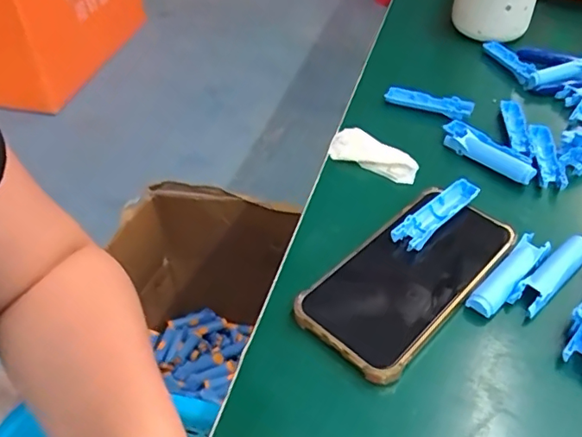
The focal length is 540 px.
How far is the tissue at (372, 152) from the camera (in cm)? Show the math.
Edges: (332, 139), (418, 170)
Real span ≈ 7.0 cm
Span in the image = sqrt((418 - 332)^2 + (170 - 139)^2) = 91 px
Depth = focal length * real span / span in the image = 540 * 7.0 / 91 = 41.5 cm
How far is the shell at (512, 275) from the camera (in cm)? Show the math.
Edges: (547, 242), (482, 316)
Real span ≈ 6.3 cm
Span in the image = sqrt((547 - 482)^2 + (316 - 242)^2) = 98 px
Depth = focal length * real span / span in the image = 540 * 6.3 / 98 = 34.7 cm
